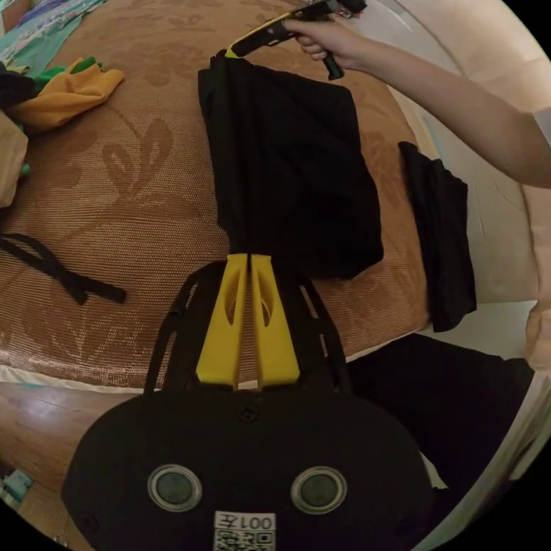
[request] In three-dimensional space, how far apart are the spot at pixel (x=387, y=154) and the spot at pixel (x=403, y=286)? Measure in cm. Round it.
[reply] 32 cm
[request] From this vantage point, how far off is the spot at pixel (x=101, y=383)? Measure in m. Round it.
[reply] 0.16 m
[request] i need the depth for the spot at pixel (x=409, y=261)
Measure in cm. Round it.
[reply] 39 cm
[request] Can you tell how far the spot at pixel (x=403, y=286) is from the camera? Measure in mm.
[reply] 374 mm
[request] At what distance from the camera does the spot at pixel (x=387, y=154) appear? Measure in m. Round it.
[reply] 0.41 m
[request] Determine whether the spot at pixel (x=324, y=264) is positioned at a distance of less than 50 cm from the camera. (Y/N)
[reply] Y
